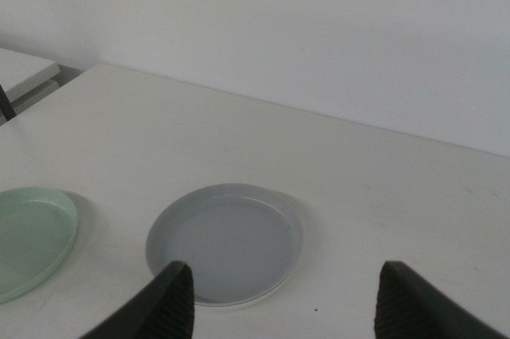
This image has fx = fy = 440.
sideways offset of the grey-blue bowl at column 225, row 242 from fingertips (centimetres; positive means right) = -5.3
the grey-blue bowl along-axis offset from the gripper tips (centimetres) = 36.6
